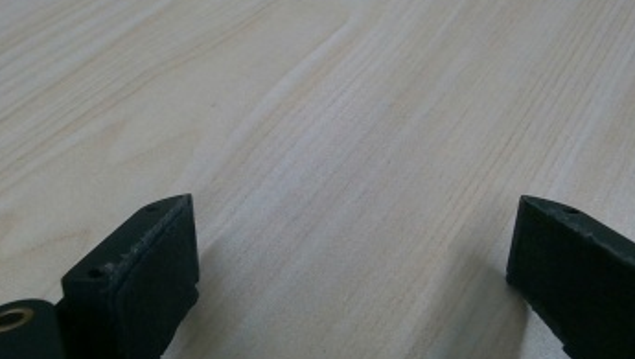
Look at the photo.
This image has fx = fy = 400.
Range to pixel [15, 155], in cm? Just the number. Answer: 12.1
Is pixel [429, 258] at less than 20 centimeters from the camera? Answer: yes
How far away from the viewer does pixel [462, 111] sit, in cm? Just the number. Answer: 12.9
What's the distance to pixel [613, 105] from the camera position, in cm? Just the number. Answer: 13.1
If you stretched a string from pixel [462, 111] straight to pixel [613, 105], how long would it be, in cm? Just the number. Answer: 5.1
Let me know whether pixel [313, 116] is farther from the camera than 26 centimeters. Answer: no
